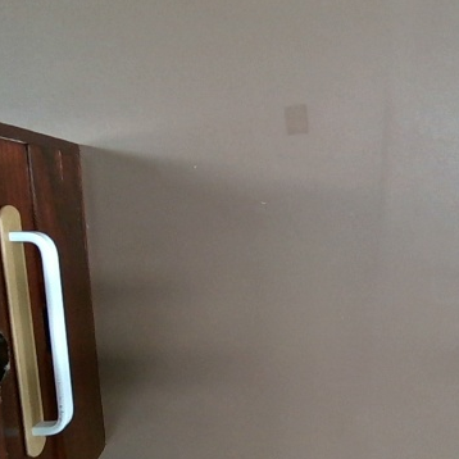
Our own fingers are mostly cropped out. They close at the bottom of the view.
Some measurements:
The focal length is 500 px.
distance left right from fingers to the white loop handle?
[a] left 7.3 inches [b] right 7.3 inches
a
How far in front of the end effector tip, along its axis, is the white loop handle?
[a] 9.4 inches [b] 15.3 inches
a
